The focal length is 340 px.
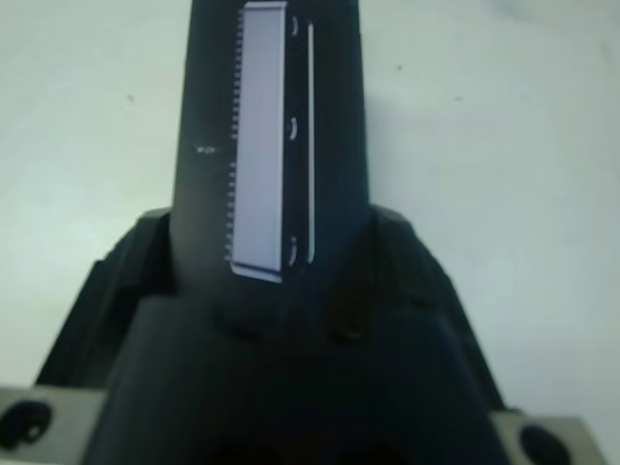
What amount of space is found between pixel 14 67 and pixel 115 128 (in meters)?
0.059

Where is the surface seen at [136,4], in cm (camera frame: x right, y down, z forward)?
(-8.5, -11.2, 16.3)

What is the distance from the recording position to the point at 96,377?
56mm

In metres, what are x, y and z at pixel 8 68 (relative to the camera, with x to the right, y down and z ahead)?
(-0.138, -0.076, 0.145)

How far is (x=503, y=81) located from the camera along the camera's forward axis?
179 mm

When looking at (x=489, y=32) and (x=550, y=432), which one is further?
(x=489, y=32)

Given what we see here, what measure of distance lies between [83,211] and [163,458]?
0.127 m

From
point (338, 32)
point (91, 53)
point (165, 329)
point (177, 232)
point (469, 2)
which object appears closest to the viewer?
point (165, 329)

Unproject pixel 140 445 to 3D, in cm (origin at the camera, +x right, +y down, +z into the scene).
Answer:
(-2.0, 2.5, 3.8)

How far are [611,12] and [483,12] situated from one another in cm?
8.0

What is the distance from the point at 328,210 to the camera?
0.098 meters

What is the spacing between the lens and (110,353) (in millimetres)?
61

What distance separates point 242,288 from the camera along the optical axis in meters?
0.088

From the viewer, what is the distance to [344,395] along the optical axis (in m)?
0.048

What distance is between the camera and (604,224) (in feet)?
0.548

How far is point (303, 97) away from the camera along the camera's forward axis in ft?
0.343

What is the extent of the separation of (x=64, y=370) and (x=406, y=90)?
0.560 feet

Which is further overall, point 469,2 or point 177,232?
point 469,2

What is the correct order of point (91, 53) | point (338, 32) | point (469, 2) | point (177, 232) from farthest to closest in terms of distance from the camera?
point (469, 2) → point (91, 53) → point (338, 32) → point (177, 232)

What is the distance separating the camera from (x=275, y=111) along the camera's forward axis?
102mm

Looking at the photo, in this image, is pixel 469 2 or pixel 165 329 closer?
pixel 165 329

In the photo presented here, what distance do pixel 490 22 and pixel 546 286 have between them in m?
0.134
